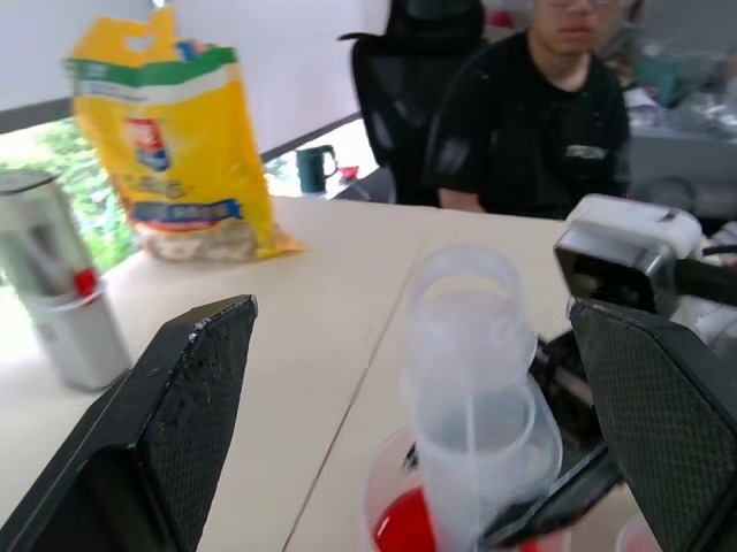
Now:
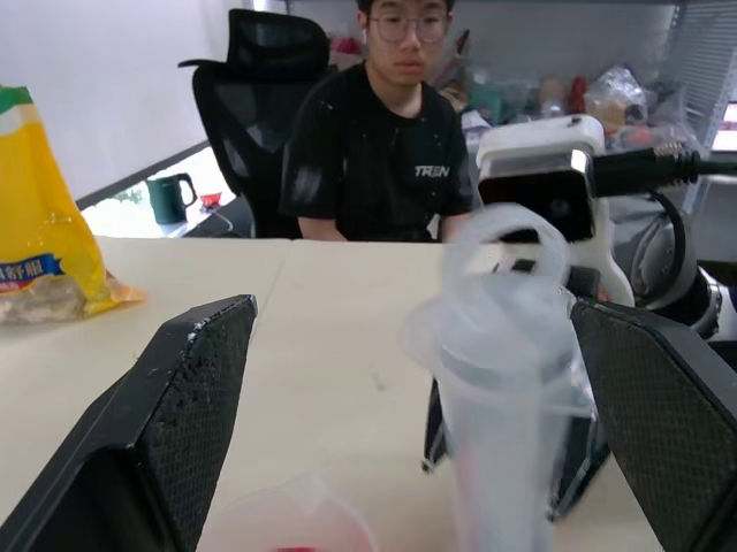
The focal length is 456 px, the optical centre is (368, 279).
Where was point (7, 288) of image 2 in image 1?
[199, 226]
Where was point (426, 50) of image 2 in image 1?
[598, 13]
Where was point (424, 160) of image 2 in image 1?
[579, 139]
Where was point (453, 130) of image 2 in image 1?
[616, 108]
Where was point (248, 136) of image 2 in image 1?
[394, 109]
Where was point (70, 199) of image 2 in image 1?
[256, 152]
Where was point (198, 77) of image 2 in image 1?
[357, 50]
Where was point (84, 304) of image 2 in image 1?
[255, 248]
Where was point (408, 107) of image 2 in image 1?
[570, 79]
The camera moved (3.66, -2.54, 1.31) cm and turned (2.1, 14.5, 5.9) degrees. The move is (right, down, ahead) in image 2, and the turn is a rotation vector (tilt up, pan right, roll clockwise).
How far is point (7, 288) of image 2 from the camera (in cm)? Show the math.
Same point in image 1: (199, 226)
Lens distortion: too large to triangulate
Depth by eye ≈ 45.3 cm
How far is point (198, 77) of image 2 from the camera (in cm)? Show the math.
Same point in image 1: (357, 50)
Lens distortion: small
With the camera's turn undone = (357, 50) rotated by (-2.1, -14.5, -5.9) degrees = (216, 69)
Parallax in x = 216 - 198 = 18 px
Pixels from centre = 216 - 368 = -152 px
Depth = (focal length · move right - pixels from centre · move ahead) / parallax = (456 · 3.66 - (-152) · 1.31) / 18 = (1668.96 - (-199.12)) / 18 = 1868.08 / 18 = 103.8 cm
